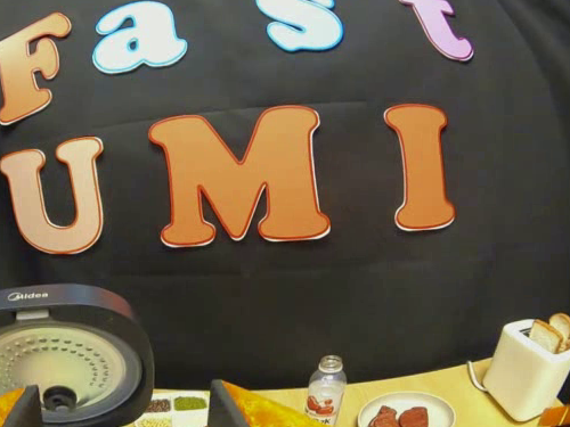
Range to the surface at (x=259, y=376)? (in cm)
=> Depth: 78.9 centimetres.
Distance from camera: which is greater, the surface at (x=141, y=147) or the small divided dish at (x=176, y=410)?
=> The surface at (x=141, y=147) is further.
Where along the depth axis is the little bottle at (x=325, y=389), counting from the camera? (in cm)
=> Its depth is about 52.5 centimetres.
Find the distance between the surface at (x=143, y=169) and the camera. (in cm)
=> It's roughly 75.1 centimetres from the lens.
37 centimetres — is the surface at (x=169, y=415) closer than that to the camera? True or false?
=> false
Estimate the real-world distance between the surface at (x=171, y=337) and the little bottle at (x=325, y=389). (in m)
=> They're about 0.428 metres apart.
